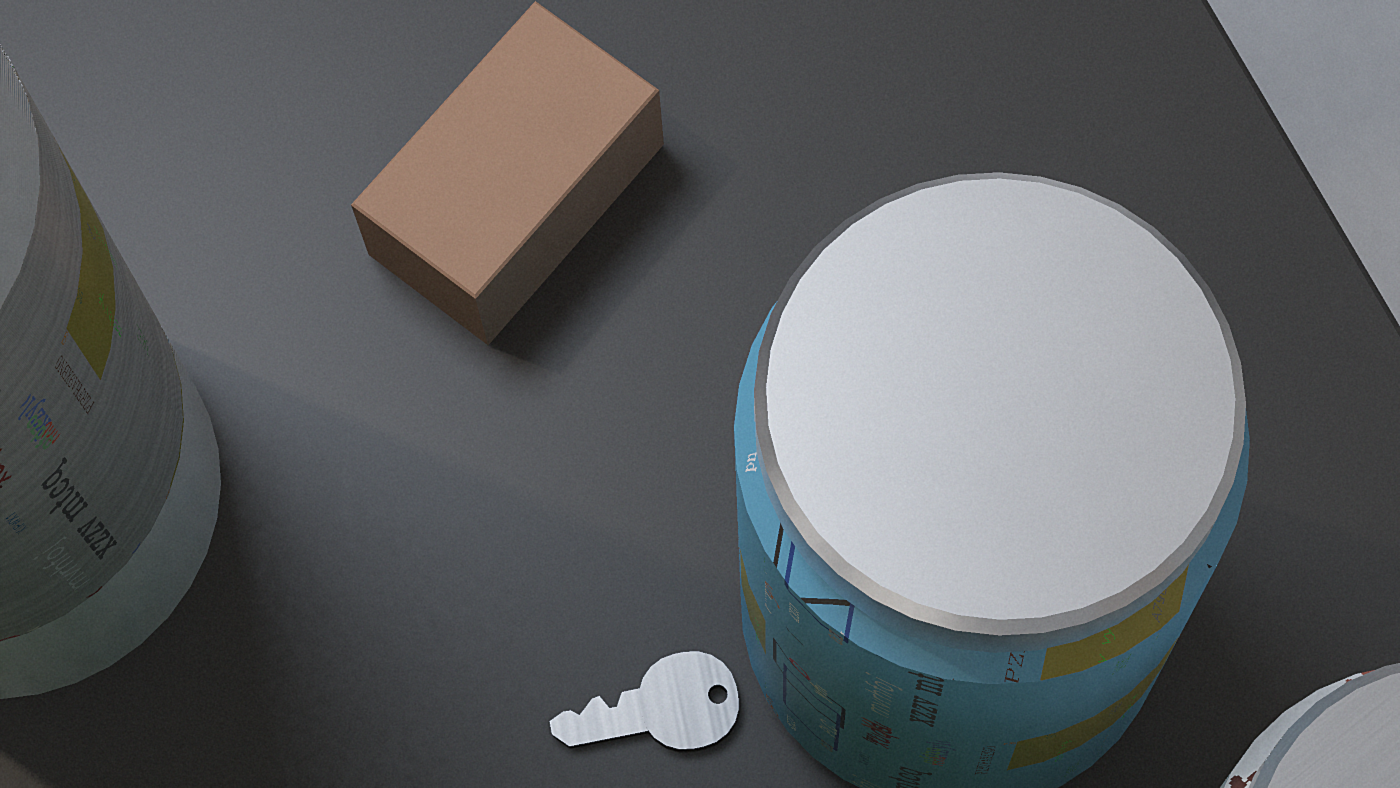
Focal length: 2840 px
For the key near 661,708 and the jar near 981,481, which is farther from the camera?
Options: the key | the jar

the key

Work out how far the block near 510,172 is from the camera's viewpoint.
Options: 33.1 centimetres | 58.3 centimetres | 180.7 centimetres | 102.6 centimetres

58.3 centimetres

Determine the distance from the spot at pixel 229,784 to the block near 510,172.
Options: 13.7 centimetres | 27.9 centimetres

13.7 centimetres

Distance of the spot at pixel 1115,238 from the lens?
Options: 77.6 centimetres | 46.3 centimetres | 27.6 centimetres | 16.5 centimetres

46.3 centimetres

